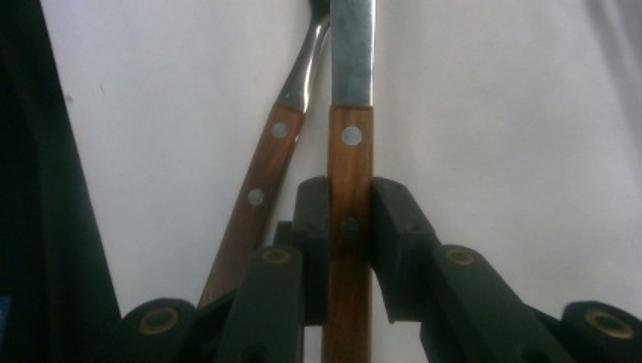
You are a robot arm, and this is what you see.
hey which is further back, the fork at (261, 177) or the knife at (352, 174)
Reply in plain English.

Probably the fork.

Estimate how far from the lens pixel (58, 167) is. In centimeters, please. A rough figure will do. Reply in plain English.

Roughly 13 cm from the viewpoint.

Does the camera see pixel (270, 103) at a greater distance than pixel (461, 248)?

Yes.

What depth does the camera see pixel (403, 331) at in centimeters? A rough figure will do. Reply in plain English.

Close to 13 cm.

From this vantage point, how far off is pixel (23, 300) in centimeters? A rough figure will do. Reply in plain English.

That's 13 cm.

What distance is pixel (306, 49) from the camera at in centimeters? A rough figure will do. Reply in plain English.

Estimated at 14 cm.

